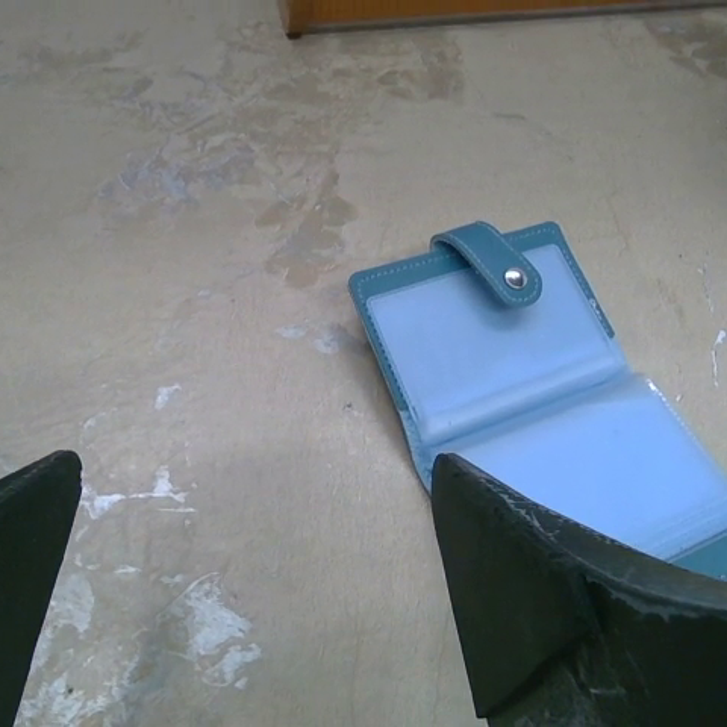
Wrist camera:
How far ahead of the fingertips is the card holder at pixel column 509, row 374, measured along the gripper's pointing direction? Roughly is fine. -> Approx. 7 cm
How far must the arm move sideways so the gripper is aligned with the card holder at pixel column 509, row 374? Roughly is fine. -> Right 10 cm
